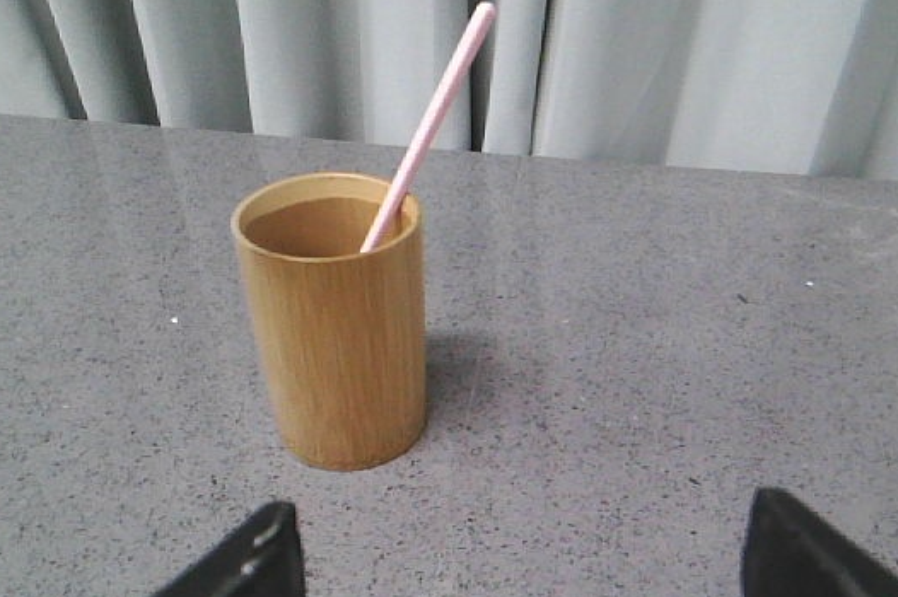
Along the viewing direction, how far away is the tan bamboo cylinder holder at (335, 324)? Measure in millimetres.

about 366 mm

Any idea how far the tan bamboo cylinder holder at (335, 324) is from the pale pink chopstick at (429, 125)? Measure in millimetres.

about 101 mm

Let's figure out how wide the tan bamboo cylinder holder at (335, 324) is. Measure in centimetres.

about 7.7 cm

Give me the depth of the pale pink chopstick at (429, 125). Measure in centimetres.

about 38.4 cm

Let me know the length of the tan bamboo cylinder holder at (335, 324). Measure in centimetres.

about 14.6 cm

